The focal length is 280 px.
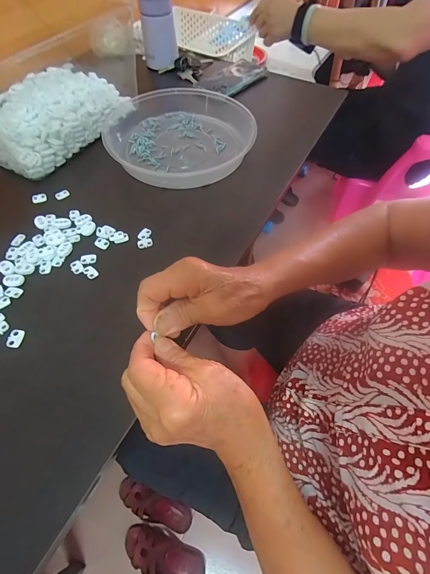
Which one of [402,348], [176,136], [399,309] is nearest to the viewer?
[402,348]

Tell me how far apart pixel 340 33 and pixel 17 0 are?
66.6 centimetres

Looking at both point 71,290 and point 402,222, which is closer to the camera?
point 402,222

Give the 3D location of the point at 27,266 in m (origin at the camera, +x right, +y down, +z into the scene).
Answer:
(-0.226, -0.025, 0.342)

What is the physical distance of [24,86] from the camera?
56.0cm

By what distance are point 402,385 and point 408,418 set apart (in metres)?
0.023

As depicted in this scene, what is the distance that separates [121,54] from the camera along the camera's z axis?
2.216 ft

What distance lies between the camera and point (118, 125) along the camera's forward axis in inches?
20.01

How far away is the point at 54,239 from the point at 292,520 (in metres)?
0.375

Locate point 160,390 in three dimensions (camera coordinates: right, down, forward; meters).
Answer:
(-0.035, 0.066, 0.181)

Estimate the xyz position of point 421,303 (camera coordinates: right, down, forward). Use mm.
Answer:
(177, 14, 242)

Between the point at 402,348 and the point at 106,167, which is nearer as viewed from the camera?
the point at 402,348

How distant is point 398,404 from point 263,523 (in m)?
0.132

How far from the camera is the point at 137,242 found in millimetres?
368

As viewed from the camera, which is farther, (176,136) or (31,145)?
(176,136)

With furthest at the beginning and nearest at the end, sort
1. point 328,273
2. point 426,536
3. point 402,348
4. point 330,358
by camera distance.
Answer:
point 330,358 → point 328,273 → point 402,348 → point 426,536

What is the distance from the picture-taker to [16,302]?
1.060ft

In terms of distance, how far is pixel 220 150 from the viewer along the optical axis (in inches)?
18.58

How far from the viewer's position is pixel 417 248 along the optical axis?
292mm

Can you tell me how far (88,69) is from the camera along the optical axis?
0.565 meters

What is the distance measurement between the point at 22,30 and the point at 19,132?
1.138 ft

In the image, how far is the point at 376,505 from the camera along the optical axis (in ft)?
0.652

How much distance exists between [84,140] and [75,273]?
0.858 ft
